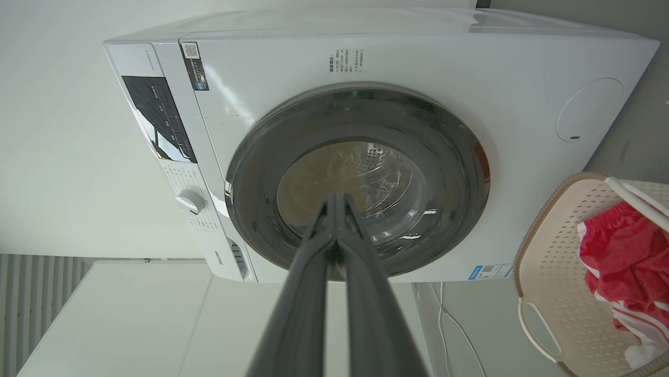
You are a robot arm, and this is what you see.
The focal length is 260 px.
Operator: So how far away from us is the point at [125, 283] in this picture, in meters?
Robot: 1.296 m
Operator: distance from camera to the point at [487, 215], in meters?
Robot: 0.554 m
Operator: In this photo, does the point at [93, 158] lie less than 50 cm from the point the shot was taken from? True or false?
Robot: false
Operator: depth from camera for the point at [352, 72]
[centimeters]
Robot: 36.7 cm
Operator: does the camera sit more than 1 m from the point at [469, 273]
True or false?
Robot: false
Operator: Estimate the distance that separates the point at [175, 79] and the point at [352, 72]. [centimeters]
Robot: 25.7 cm
